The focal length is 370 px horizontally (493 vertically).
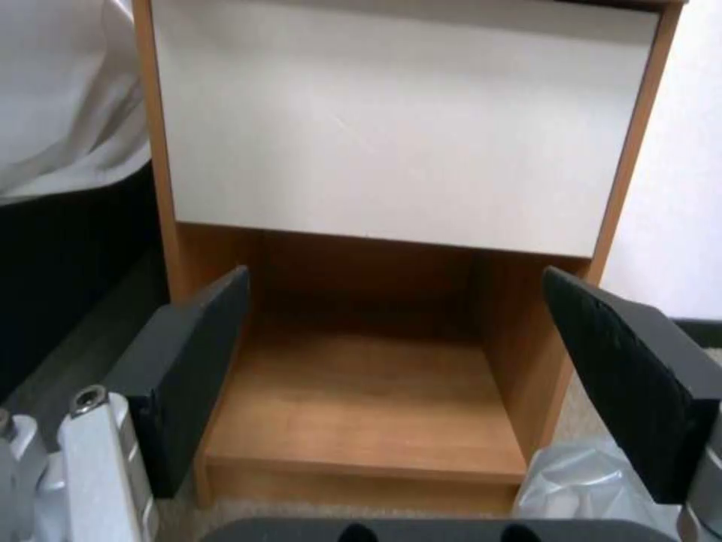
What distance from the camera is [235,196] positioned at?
0.977 ft

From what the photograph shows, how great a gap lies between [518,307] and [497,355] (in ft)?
0.259

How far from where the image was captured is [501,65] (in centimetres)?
26.5

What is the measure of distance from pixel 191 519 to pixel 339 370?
22.3 cm

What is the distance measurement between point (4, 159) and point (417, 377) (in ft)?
1.496

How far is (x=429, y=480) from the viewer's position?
0.439 meters

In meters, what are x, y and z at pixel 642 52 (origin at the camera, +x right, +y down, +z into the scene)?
(0.203, -0.119, 0.263)

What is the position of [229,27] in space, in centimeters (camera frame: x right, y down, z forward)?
(-9.3, -12.8, 25.4)

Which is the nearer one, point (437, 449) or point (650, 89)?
point (650, 89)

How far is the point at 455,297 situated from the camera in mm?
663

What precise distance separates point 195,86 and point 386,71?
141mm

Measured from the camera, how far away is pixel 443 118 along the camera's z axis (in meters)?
0.278

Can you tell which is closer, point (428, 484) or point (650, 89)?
point (650, 89)

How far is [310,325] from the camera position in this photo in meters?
0.591

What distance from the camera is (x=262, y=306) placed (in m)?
0.616

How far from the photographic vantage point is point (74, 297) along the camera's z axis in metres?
0.324

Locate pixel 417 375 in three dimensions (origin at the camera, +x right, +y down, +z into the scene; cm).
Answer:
(7.8, 11.1, 52.9)

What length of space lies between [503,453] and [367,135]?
335 mm

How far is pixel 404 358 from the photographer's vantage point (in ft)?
1.816

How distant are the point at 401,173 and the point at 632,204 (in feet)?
1.853

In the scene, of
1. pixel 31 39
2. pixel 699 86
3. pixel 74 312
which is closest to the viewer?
pixel 31 39

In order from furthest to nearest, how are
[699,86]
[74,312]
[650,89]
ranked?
[699,86] → [74,312] → [650,89]
